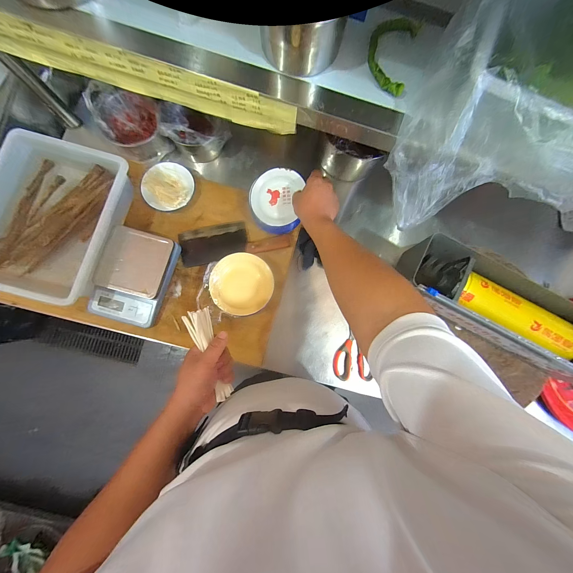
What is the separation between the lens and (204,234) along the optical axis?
0.646m

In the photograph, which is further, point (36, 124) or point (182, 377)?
point (36, 124)

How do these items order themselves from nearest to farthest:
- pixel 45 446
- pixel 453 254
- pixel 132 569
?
1. pixel 132 569
2. pixel 453 254
3. pixel 45 446

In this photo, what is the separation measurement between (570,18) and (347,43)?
28.8 centimetres

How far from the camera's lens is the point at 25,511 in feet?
3.530

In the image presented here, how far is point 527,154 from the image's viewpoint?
34.6 cm

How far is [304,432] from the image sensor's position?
30.6 cm

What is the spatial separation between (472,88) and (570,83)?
0.144 metres

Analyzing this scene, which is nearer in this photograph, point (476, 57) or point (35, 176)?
point (476, 57)

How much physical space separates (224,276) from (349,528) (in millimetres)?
501

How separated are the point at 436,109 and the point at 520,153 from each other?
0.136 metres

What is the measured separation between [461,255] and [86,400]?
71.19 inches

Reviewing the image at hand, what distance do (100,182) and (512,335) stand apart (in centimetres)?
97.2

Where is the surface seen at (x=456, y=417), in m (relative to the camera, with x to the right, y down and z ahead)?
(0.142, 0.109, 0.203)

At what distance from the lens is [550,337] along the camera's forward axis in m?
0.503

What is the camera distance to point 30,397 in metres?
1.258

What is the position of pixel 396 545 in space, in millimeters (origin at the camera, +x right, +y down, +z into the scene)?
(69, 163, 154)

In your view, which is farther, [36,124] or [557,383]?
[36,124]

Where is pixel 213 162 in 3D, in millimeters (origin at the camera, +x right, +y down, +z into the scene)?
(-217, -366, 722)

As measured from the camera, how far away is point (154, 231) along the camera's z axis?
2.099 ft

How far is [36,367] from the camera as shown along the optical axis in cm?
130.0

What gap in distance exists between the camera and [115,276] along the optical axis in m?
0.582

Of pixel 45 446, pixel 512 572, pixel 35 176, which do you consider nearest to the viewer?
pixel 512 572
